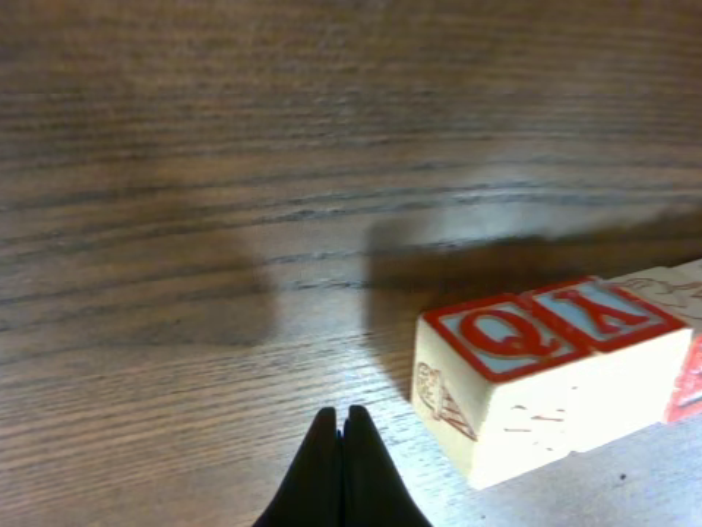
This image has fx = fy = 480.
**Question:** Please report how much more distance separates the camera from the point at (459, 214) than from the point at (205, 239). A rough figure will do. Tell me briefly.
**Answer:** Around 21 millimeters deeper.

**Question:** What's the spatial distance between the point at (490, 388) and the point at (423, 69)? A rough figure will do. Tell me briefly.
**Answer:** Around 65 millimeters.

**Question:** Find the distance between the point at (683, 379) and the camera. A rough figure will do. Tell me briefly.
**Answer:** Roughly 123 millimeters from the viewpoint.

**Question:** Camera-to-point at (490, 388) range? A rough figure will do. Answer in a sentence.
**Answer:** The camera is 96 millimeters from the point at (490, 388).

